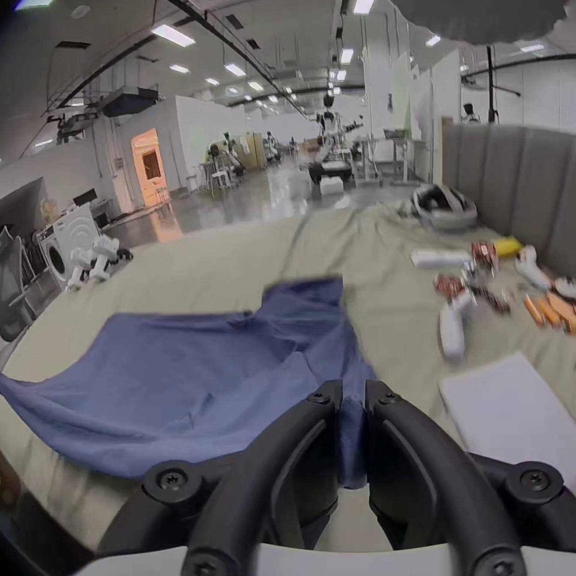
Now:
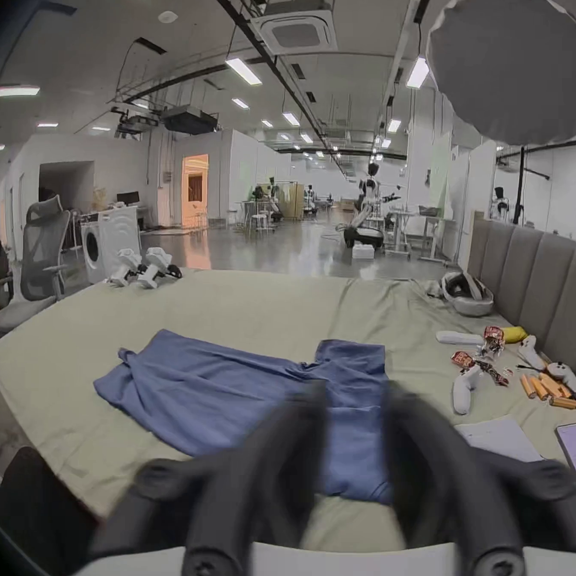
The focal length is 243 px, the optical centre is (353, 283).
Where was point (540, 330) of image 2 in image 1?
[539, 240]
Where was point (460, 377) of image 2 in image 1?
[448, 309]
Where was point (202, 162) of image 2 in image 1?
[151, 138]
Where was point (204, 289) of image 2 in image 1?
[154, 262]
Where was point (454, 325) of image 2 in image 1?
[432, 243]
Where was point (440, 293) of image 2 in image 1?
[413, 210]
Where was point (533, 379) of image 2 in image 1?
[540, 302]
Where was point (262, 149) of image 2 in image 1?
[212, 108]
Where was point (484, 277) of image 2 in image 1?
[462, 187]
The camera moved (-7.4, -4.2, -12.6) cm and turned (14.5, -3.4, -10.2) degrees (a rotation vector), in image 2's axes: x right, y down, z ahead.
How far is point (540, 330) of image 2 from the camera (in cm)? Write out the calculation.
Same point in image 1: (539, 240)
Lens distortion: too large to triangulate
Depth: about 59.7 cm
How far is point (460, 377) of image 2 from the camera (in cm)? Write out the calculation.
Same point in image 1: (448, 309)
Lens distortion: too large to triangulate
Depth: about 47.7 cm
